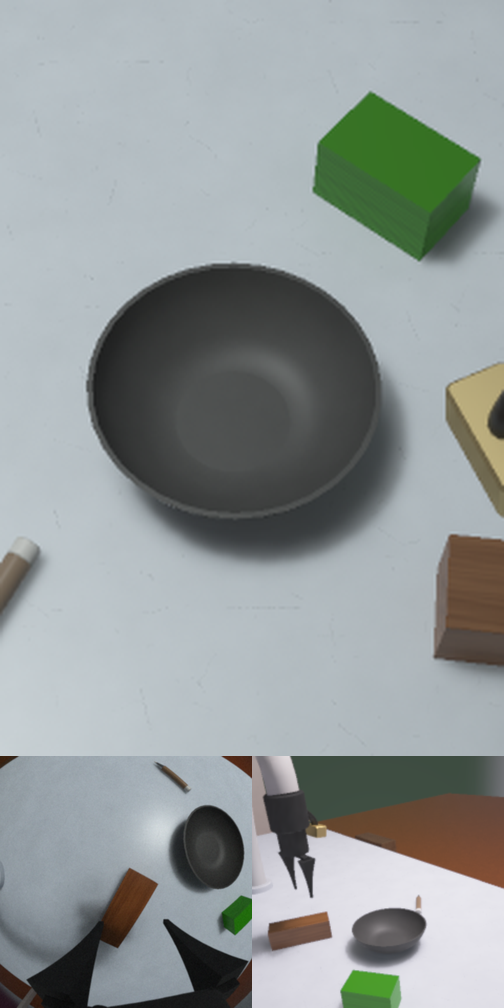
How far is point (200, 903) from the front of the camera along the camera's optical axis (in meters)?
0.22

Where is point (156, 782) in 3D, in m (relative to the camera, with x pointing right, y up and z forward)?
(0.064, 0.205, 0.189)

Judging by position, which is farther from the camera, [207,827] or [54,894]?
[54,894]

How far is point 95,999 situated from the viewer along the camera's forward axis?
28.1 cm

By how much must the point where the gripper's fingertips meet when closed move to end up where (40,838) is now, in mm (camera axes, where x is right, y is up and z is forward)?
(-198, 138, 98)

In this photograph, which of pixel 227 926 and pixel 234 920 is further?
pixel 227 926

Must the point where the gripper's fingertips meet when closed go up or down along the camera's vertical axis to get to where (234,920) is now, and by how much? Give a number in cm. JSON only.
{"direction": "down", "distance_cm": 4.1}

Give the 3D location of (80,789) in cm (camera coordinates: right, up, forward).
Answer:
(-9.6, 19.8, 19.6)

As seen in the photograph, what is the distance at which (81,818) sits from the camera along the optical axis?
20.5 cm

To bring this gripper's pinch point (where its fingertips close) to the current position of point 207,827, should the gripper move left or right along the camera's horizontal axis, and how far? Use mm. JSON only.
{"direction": "right", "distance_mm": 157}

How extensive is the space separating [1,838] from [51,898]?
0.905 feet

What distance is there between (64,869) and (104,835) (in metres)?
0.10

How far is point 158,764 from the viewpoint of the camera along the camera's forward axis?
0.17 m

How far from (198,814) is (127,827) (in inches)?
5.27

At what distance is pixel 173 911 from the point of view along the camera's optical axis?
224 millimetres

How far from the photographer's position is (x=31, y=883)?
0.748 feet

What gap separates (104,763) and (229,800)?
0.32 m

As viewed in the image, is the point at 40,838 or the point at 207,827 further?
the point at 40,838

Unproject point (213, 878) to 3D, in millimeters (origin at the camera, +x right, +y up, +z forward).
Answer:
(167, 8, 194)

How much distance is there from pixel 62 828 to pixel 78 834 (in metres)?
0.04

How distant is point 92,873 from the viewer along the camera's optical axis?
0.22 meters

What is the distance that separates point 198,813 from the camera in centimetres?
16.8

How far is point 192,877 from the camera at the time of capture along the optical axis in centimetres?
21.4

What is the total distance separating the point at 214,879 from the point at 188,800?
0.17 metres

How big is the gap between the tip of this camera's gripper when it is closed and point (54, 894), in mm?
197
